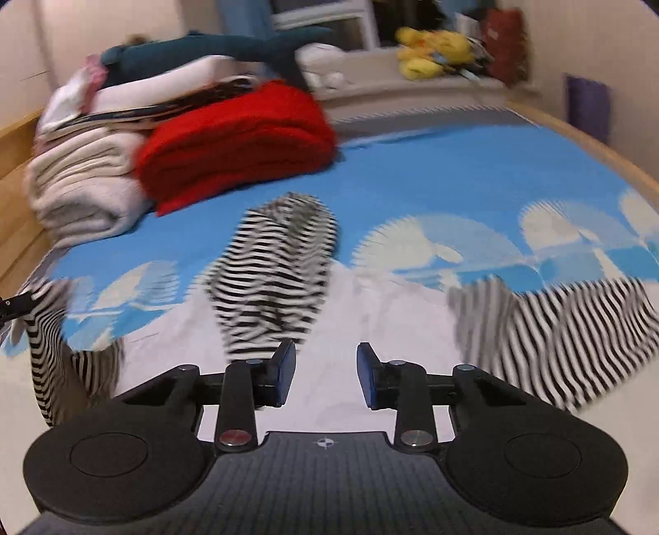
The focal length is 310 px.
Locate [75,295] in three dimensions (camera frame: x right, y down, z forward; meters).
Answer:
(-0.675, 0.047, 0.618)

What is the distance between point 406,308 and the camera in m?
0.40

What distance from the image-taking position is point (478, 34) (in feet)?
3.63

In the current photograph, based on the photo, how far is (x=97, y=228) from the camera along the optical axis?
0.82 metres

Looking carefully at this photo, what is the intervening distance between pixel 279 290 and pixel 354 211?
0.25 m

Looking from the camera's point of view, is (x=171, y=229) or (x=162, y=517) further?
(x=171, y=229)

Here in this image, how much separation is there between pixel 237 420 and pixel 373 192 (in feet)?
2.13

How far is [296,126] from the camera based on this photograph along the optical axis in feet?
2.38

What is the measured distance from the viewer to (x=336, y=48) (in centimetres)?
109.6

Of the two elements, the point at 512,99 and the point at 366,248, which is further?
the point at 512,99

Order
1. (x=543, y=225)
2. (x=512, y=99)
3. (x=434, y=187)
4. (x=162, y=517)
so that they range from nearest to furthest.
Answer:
(x=162, y=517) → (x=543, y=225) → (x=434, y=187) → (x=512, y=99)

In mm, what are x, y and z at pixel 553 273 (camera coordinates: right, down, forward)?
(341, -8, 376)

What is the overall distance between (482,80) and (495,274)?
112.5 centimetres

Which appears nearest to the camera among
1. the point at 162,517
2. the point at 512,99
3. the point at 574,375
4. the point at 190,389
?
the point at 162,517

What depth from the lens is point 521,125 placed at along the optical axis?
35.00 inches

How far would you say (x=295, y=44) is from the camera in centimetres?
69.6

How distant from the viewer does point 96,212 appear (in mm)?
796

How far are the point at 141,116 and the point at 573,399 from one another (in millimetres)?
1163

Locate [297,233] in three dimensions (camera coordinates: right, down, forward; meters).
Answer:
(-0.055, -0.078, 0.540)

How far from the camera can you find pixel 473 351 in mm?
323

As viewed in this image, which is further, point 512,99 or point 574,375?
point 512,99

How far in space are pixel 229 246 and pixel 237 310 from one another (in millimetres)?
182

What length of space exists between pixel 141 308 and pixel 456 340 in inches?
21.37
